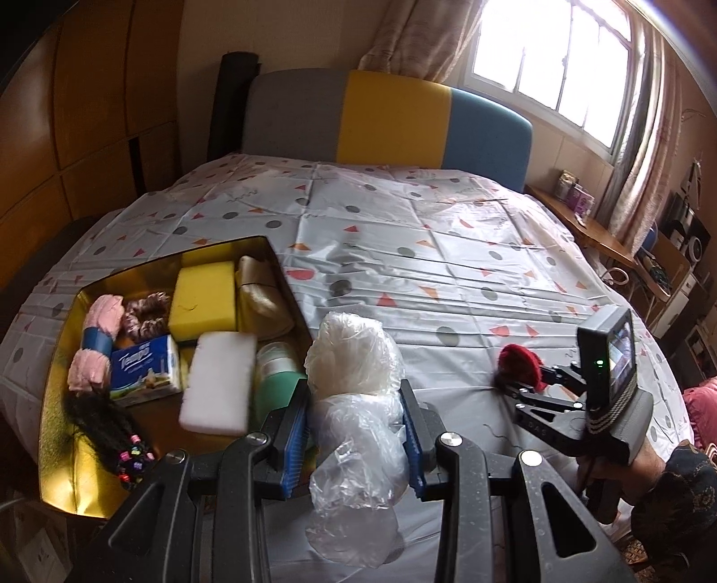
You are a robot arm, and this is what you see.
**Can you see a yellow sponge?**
yes

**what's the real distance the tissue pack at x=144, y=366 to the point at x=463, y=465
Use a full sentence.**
distance from the tissue pack at x=144, y=366 to the point at x=463, y=465 is roughly 0.249 m

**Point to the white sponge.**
x=220, y=381

